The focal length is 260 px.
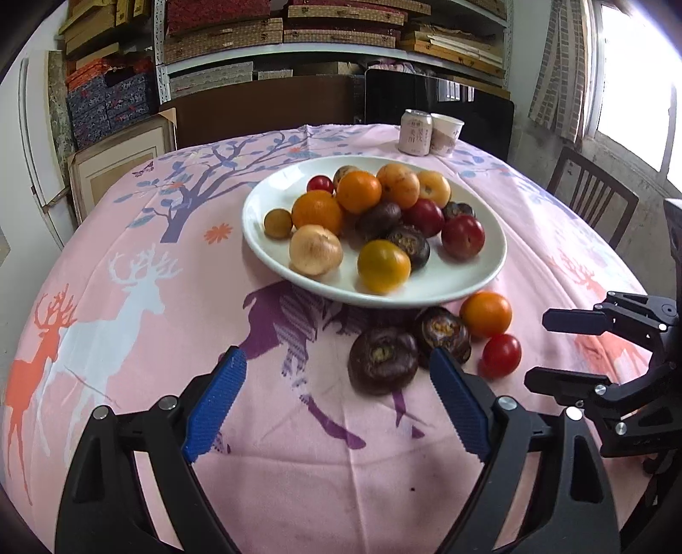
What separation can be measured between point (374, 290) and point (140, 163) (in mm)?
1240

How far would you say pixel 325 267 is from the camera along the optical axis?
0.608 feet

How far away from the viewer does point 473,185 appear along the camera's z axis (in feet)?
1.212

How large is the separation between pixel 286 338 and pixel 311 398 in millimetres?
46

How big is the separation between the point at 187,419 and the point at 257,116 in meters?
1.230

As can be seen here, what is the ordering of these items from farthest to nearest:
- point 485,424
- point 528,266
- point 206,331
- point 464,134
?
1. point 464,134
2. point 528,266
3. point 206,331
4. point 485,424

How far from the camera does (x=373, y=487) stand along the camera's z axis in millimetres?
105

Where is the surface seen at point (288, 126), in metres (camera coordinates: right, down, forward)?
(-0.222, -0.701, 1.035)

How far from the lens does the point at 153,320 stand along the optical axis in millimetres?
171

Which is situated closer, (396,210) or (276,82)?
(396,210)

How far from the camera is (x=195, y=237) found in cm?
25.1

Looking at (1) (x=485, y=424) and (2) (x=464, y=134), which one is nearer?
(1) (x=485, y=424)

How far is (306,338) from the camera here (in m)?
0.175

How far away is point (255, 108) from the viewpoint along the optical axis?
943 millimetres

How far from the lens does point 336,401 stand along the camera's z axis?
0.143 m

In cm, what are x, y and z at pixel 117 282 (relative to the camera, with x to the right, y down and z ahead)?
(-21.9, 0.2, 19.4)

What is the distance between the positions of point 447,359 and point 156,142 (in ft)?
4.204
